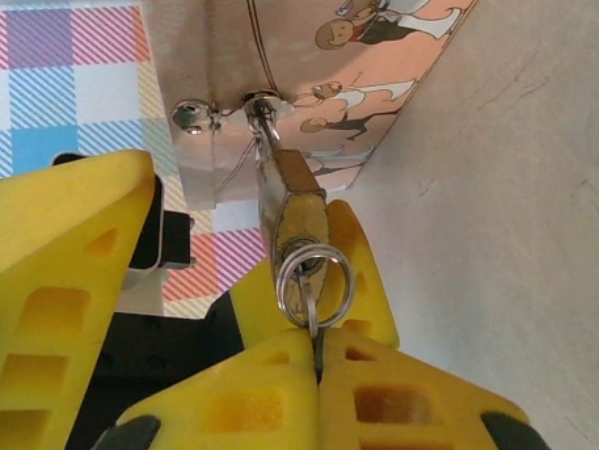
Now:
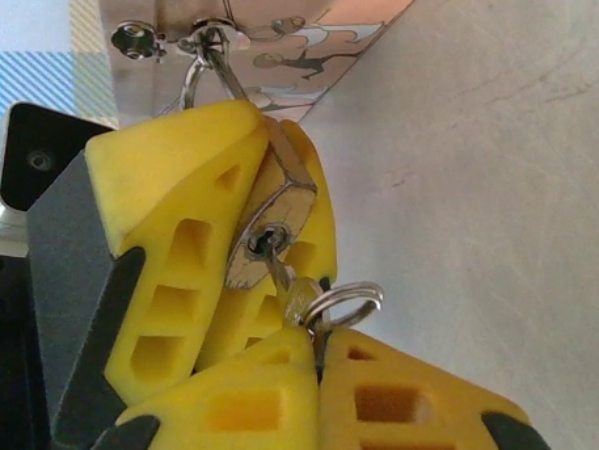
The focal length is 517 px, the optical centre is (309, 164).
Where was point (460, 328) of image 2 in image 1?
[484, 311]
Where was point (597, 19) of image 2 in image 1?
[545, 24]
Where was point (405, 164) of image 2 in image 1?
[427, 174]
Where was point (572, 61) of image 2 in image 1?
[533, 60]
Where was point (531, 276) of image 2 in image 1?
[529, 248]
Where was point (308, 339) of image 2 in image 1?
on the gripper
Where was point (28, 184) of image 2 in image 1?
hidden
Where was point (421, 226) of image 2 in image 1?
[444, 226]
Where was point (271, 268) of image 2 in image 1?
moved
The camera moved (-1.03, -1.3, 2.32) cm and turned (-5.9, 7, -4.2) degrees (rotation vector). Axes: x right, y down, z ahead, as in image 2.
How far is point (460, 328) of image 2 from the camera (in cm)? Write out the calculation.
Match in image 1: (484, 311)
Lens distortion: small
With the camera's turn undone = (484, 311) rotated by (5.9, -7, 4.2) degrees = (404, 261)
Parallax in y = 261 − 328 = -67 px
Pixels from centre = 261 − 164 = 97 px
Depth = (focal length × move down − pixels from centre × move ahead) ÷ parallax = (517 × (-1.3) − 97 × 2.32) ÷ (-67) = (-672.1 − 225.04) ÷ (-67) = -897.14 ÷ (-67) = 13.4 cm
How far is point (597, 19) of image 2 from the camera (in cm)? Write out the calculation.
Match in image 1: (545, 24)
Lens distortion: small
With the camera's turn undone = (545, 24) rotated by (5.9, -7, 4.2) degrees = (490, -11)
Parallax in x = 490 − 597 = -107 px
Pixels from centre = 490 − 309 = 181 px
Depth = (focal length × move right − pixels from centre × move ahead) ÷ parallax = (517 × (-1.03) − 181 × 2.32) ÷ (-107) = (-532.51 − 419.92) ÷ (-107) = -952.43 ÷ (-107) = 8.9 cm
